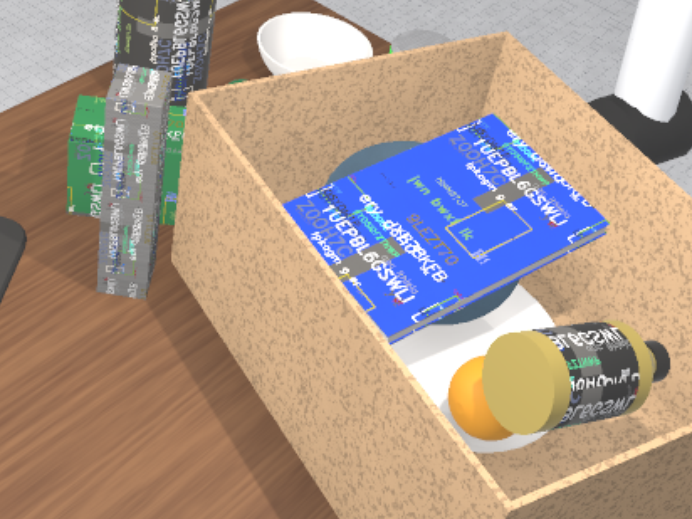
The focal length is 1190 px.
* **range the bowl at <309, 42> to the box at <131, 178>:** 0.425 meters
* **the box at <131, 178> depth:** 0.863 meters
* **the bowl at <309, 42> observed depth:** 1.236 meters
* **Euclidean distance the spot at <630, 73> to the spot at <101, 141>:** 0.431 meters
* **the spot at <237, 26> camera range:** 1.263 meters
* **the spot at <101, 141> depth estimate:** 0.957 meters
* **the spot at <630, 73> distance from lens:** 0.963 meters
